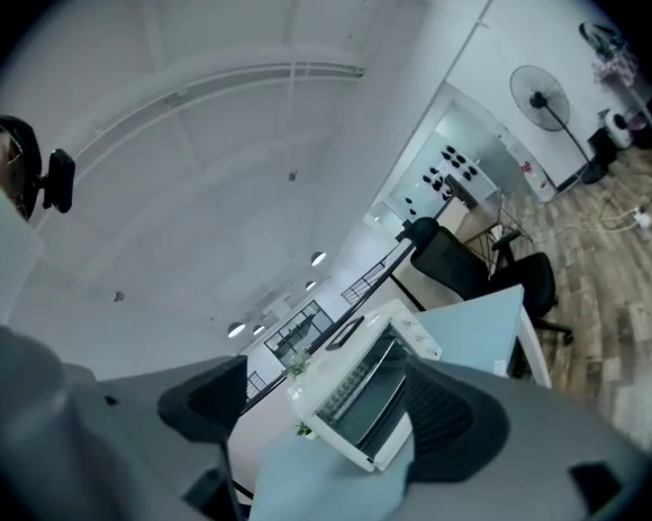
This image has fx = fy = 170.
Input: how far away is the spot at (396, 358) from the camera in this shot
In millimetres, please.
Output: 531 millimetres.
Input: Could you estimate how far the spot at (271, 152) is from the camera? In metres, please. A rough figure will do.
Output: Its depth is about 2.62 metres.
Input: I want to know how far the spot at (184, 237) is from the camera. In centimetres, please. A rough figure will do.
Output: The camera is 247 centimetres from the spot at (184, 237).
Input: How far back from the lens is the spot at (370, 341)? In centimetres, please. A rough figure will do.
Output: Depth: 41 centimetres.
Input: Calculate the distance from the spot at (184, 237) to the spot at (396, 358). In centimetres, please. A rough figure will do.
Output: Roughly 345 centimetres in a straight line.
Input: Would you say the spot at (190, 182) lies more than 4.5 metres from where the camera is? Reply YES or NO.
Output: NO
